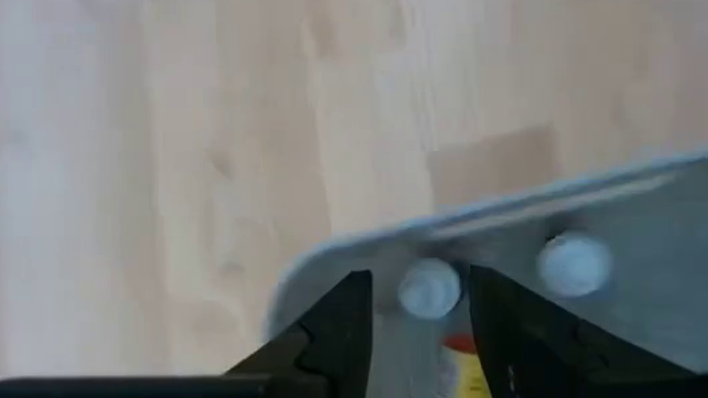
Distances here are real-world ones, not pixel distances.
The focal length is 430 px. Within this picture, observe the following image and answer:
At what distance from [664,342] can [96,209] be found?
0.853 feet

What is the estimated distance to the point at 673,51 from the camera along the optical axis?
0.454 ft

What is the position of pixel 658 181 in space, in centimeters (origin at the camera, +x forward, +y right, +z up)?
(13.4, 9.9, 0.6)

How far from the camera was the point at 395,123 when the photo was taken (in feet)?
0.57

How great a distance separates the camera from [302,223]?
187mm

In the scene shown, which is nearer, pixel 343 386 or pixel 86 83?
pixel 343 386

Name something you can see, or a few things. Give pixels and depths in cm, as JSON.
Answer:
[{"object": "tray", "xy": [695, 240], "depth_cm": 12.9}]

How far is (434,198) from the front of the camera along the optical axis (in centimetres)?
16.6

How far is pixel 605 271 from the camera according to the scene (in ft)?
0.40

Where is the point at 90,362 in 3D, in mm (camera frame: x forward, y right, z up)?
(229, -136, -85)

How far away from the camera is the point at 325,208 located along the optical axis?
0.603ft

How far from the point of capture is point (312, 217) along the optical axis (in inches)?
7.32

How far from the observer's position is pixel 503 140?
158 millimetres

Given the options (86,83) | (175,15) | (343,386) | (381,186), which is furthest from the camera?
(86,83)

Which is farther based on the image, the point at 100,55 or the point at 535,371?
the point at 100,55

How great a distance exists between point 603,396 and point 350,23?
17.0 cm

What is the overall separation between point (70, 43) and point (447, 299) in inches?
10.01

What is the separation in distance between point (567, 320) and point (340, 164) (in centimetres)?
12.4
